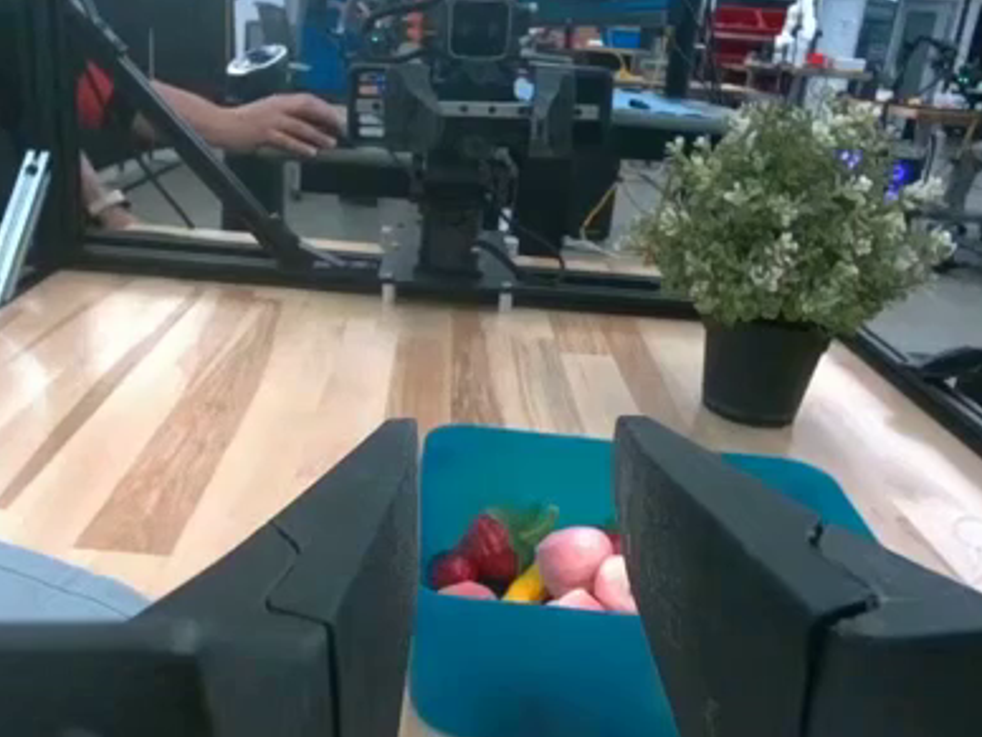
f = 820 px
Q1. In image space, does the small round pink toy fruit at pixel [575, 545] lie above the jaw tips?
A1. No.

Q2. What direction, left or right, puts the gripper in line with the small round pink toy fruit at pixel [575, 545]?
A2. Pretty sure it's right.

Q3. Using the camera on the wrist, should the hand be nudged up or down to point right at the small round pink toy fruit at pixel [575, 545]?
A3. In the picture, down.

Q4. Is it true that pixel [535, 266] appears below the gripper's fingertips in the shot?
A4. No.

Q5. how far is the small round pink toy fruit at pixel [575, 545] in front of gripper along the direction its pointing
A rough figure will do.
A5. Roughly 194 millimeters ahead of the tips.

